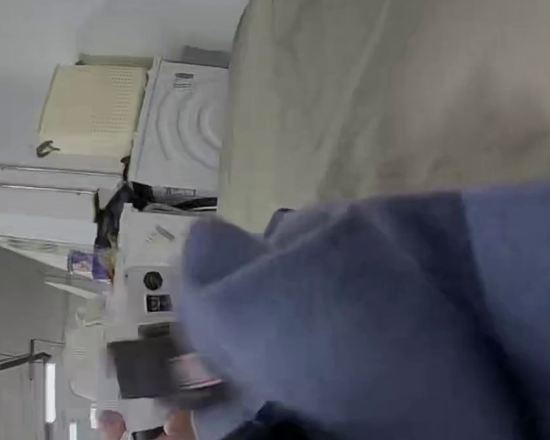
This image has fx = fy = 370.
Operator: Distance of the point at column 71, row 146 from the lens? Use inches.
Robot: 59.3in, roughly.
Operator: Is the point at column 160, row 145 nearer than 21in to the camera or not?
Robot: No.
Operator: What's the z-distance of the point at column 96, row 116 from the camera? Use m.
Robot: Roughly 1.433m from the viewpoint.
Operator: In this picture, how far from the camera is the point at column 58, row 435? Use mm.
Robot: 3542mm or so.
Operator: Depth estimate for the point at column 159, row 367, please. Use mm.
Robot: It's roughly 214mm from the lens.
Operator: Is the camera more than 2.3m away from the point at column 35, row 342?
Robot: Yes.
